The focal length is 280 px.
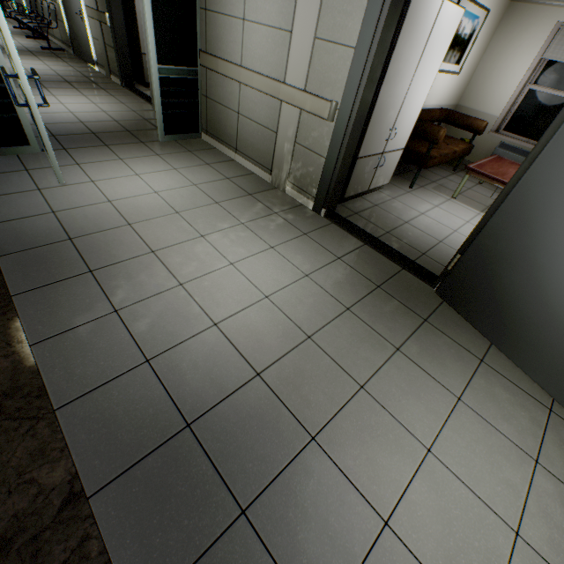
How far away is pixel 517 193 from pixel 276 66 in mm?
2796

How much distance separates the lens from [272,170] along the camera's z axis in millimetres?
3852

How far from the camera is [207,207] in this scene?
3.24 metres

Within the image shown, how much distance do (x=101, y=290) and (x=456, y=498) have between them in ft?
8.63

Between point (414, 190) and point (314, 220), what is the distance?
237cm

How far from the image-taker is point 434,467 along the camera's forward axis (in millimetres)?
1619

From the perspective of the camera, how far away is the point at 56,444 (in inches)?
55.0

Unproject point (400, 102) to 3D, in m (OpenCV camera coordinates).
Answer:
(1.40, -2.12, 3.34)

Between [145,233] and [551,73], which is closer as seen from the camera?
[145,233]

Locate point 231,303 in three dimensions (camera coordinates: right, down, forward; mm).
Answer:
(-405, 172, 2252)

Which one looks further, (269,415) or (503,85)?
(503,85)

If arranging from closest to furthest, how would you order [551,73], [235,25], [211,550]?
[211,550] → [235,25] → [551,73]

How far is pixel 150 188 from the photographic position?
3334 millimetres

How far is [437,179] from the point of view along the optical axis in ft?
17.6

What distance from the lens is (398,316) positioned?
2.47 metres

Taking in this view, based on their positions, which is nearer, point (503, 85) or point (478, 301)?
point (478, 301)

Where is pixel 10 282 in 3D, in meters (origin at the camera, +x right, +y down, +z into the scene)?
(-1.97, 0.00, 2.04)

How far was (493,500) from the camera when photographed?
1546mm

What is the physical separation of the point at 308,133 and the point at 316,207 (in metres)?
0.84

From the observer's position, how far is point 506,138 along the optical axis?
5.68 m

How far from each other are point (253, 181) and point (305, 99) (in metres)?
1.24

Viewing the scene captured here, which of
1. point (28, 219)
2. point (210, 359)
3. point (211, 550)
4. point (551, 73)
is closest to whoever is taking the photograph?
point (211, 550)

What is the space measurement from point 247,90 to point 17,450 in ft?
13.5
